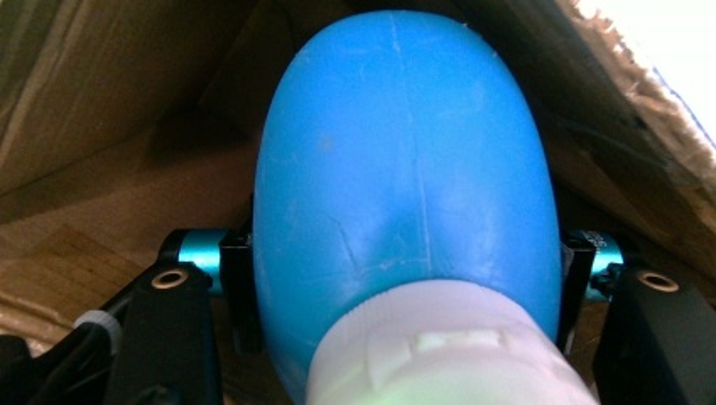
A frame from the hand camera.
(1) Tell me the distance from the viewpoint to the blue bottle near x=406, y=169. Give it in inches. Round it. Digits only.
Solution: 3
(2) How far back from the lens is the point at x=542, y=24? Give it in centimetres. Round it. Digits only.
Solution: 6
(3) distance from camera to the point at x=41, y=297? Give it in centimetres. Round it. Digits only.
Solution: 7
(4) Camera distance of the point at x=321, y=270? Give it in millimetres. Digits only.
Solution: 70
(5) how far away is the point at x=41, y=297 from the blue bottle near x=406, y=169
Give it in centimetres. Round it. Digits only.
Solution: 7
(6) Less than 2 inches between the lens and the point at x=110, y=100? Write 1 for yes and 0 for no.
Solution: 0
